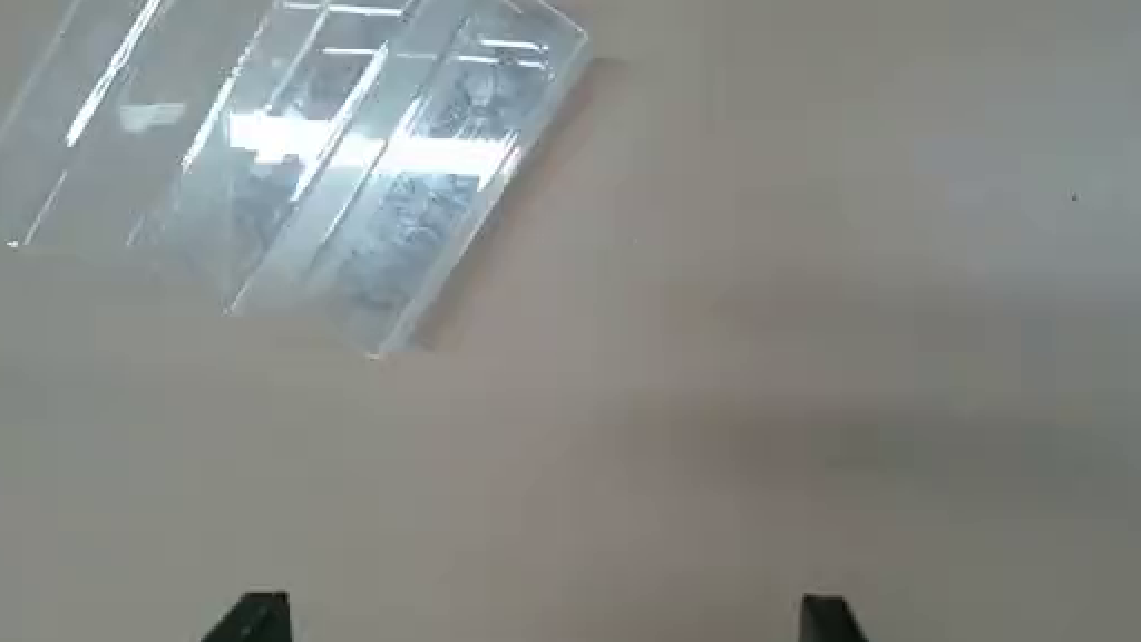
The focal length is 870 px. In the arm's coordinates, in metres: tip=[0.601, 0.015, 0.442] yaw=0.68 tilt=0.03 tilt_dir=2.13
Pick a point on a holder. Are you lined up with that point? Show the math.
Holder: pixel (284, 161)
Going straight down, the gripper lands at: (593, 337)
Gap right in the picture ≈ -0.164 m
Gap up in the picture ≈ 0.111 m
Picture right, in the arm's axes = (cos(yaw), sin(yaw)) = (cos(0.68), sin(0.68)) = (0.778, 0.629)
Picture up, in the arm's axes = (-sin(yaw), cos(yaw)) = (-0.629, 0.778)
Move = gap right * picture right + gap up * picture up = -0.164 * (0.778, 0.629) + 0.111 * (-0.629, 0.778) = (-0.197, -0.017) m
Goal = tip + move = (0.601, 0.015) + (-0.197, -0.017) = (0.404, -0.002) m
Distance to move = sqrt((-0.197)^2 + (-0.017)^2) = 0.198 m
Lined up (within 0.02 m)? 0.198 >= 0.02, so no
